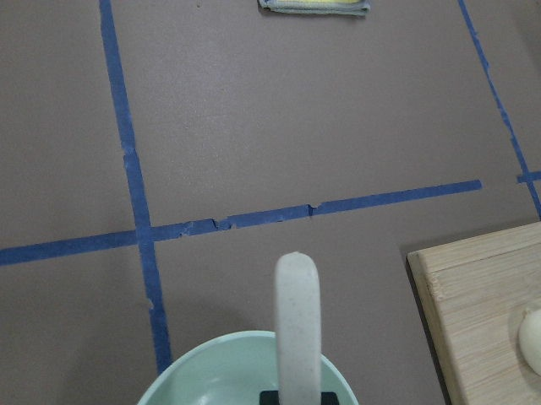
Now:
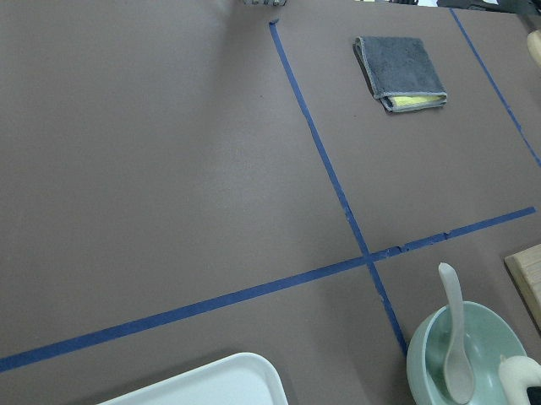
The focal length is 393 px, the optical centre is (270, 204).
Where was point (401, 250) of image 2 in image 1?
[216, 225]
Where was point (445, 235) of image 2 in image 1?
[311, 210]
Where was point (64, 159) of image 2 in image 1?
out of view
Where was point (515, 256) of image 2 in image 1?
[421, 252]
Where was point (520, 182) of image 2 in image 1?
[466, 143]
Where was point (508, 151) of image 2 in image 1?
[459, 95]
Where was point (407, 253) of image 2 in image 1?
[228, 232]
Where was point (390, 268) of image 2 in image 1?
[185, 255]
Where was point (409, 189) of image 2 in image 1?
[264, 131]
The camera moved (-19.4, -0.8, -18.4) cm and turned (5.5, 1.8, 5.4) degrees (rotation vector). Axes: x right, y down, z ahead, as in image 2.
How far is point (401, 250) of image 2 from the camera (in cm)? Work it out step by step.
Same point in image 1: (216, 225)
Lens distortion: small
With the camera's turn undone = (216, 225) rotated by (-5.5, -1.8, -5.4) degrees = (207, 269)
Shift in x = 207 - 401 = -194 px
Pixels from centre = 207 - 270 = -63 px
Depth = (focal length * move right - pixels from centre * move ahead) / shift = (393 * (-19.4) - (-63) * (-18.4)) / (-194) = (-7624.2 - 1159.2) / (-194) = -8783.4 / (-194) = 45.3 cm
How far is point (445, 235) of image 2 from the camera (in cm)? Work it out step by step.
Same point in image 1: (311, 210)
Lens distortion: small
With the camera's turn undone = (311, 210) rotated by (-5.5, -1.8, -5.4) degrees = (301, 244)
Shift in x = 301 - 445 = -144 px
Pixels from centre = 301 - 270 = 31 px
Depth = (focal length * move right - pixels from centre * move ahead) / shift = (393 * (-19.4) - 31 * (-18.4)) / (-144) = (-7624.2 - (-570.4)) / (-144) = -7053.8 / (-144) = 49.0 cm
